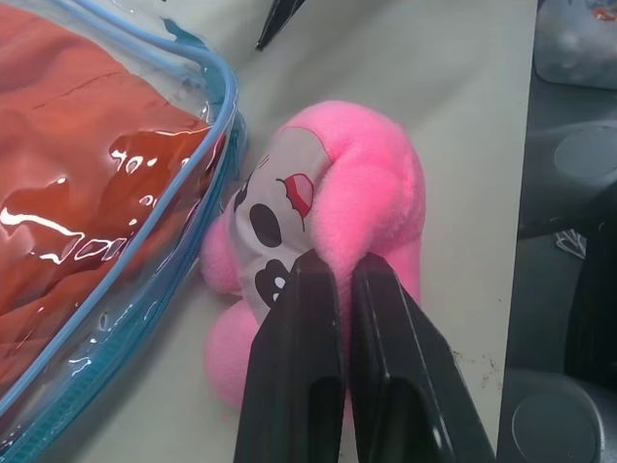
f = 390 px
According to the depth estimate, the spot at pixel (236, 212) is 12.3 cm from the camera.
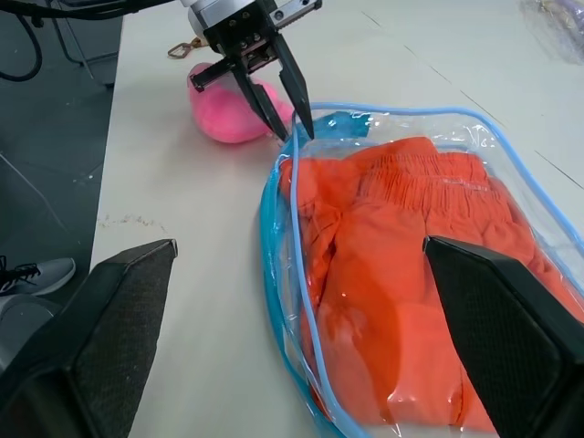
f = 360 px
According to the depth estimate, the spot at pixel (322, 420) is 17.8 cm from the camera.
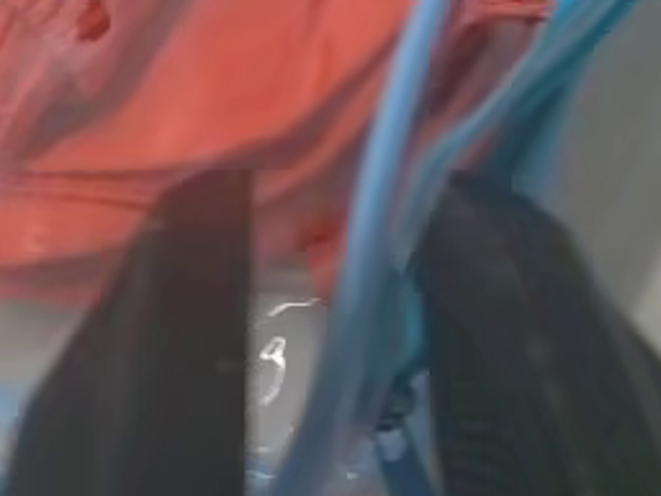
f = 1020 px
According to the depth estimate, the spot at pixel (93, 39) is 11.9 cm from the camera.
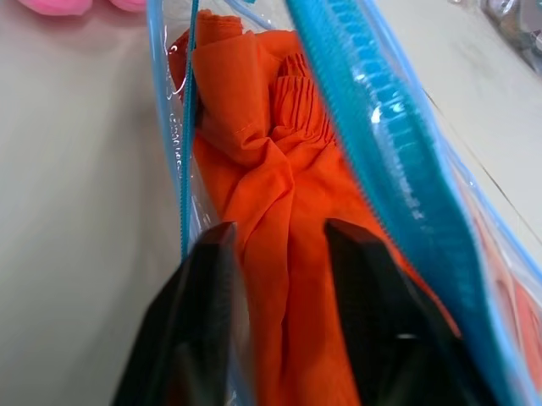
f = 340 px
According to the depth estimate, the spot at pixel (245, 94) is 12.4 cm from the camera.
